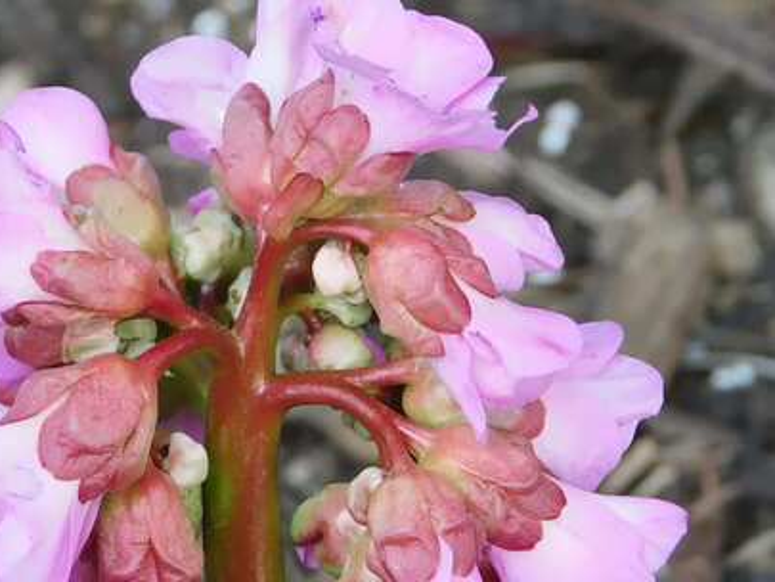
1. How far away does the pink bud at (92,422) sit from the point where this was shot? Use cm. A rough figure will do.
Estimated at 26 centimetres.
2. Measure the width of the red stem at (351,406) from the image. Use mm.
Close to 2 millimetres.
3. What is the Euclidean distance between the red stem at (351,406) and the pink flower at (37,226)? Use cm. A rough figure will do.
3 centimetres
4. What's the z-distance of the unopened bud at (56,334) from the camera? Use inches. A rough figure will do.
That's 11 inches.
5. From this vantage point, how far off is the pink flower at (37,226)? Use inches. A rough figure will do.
It's about 11 inches away.
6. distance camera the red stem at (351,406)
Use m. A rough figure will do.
Roughly 0.27 metres.
